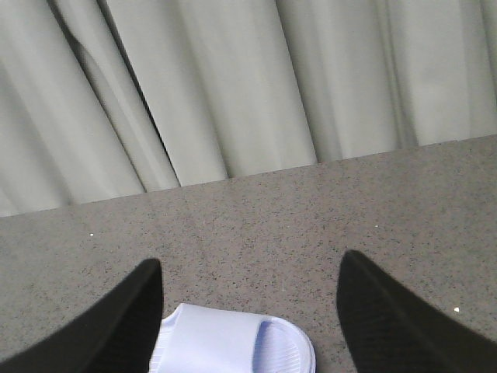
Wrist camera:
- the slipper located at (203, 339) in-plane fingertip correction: left by 4 cm and down by 17 cm
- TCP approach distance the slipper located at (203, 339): 16 cm
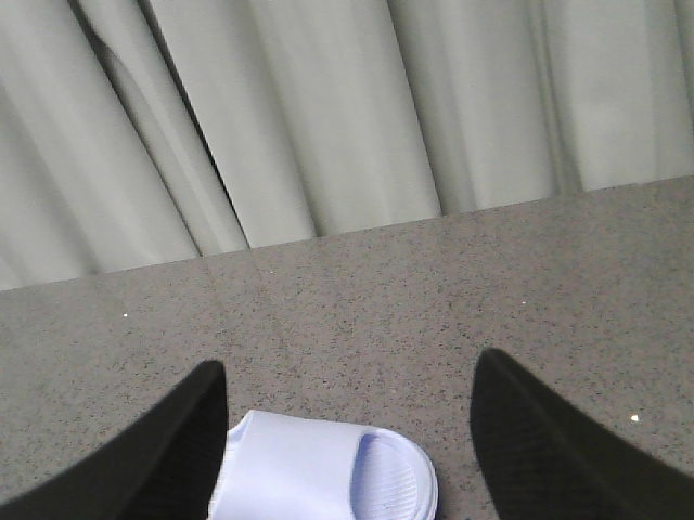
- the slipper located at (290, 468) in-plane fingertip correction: left by 4 cm and down by 17 cm
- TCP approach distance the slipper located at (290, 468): 16 cm
